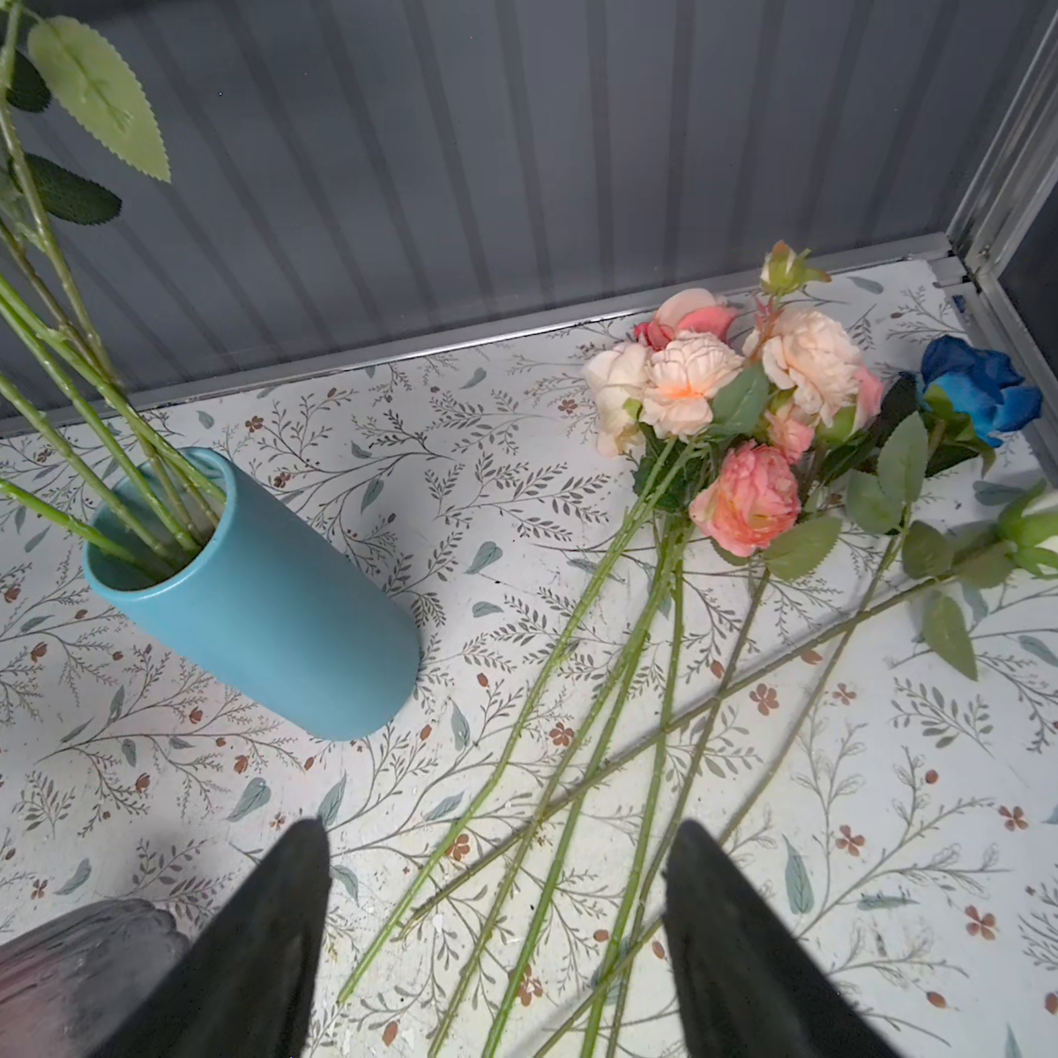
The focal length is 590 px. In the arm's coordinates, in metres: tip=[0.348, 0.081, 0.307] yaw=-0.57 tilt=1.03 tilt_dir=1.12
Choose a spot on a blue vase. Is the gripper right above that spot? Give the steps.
Blue vase: pixel (271, 611)
Going straight down, the gripper lands at: (606, 900)
Error right in the picture ≈ -0.131 m
Error up in the picture ≈ 0.101 m
Picture right, in the arm's axes = (cos(yaw), sin(yaw)) = (cos(-0.57), sin(-0.57)) = (0.842, -0.540)
Picture up, in the arm's axes = (-sin(yaw), cos(yaw)) = (0.540, 0.842)
Move = error right * picture right + error up * picture up = -0.131 * (0.842, -0.540) + 0.101 * (0.540, 0.842) = (-0.056, 0.156) m
Target = tip + move = (0.348, 0.081) + (-0.056, 0.156) = (0.292, 0.237) m
Length of the move = sqrt((-0.056)^2 + 0.156^2) = 0.166 m
Lined up (within 0.02 m)? 0.166 >= 0.02, so no
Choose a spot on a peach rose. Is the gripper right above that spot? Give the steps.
Peach rose: pixel (748, 509)
Going straight down, the gripper lands at: (606, 900)
Error right in the picture ≈ 0.108 m
Error up in the picture ≈ 0.195 m
Picture right, in the arm's axes = (cos(yaw), sin(yaw)) = (cos(-0.57), sin(-0.57)) = (0.842, -0.540)
Picture up, in the arm's axes = (-sin(yaw), cos(yaw)) = (0.540, 0.842)
Move = error right * picture right + error up * picture up = 0.108 * (0.842, -0.540) + 0.195 * (0.540, 0.842) = (0.196, 0.106) m
Target = tip + move = (0.348, 0.081) + (0.196, 0.106) = (0.544, 0.187) m
Length of the move = sqrt(0.196^2 + 0.106^2) = 0.223 m
Lined up (within 0.02 m)? 0.223 >= 0.02, so no
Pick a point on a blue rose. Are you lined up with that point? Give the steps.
Blue rose: pixel (977, 376)
Going straight down, the gripper lands at: (606, 900)
Error right in the picture ≈ 0.258 m
Error up in the picture ≈ 0.261 m
Picture right, in the arm's axes = (cos(yaw), sin(yaw)) = (cos(-0.57), sin(-0.57)) = (0.842, -0.540)
Picture up, in the arm's axes = (-sin(yaw), cos(yaw)) = (0.540, 0.842)
Move = error right * picture right + error up * picture up = 0.258 * (0.842, -0.540) + 0.261 * (0.540, 0.842) = (0.358, 0.080) m
Target = tip + move = (0.348, 0.081) + (0.358, 0.080) = (0.706, 0.161) m
Length of the move = sqrt(0.358^2 + 0.080^2) = 0.367 m
Lined up (within 0.02 m)? 0.367 >= 0.02, so no
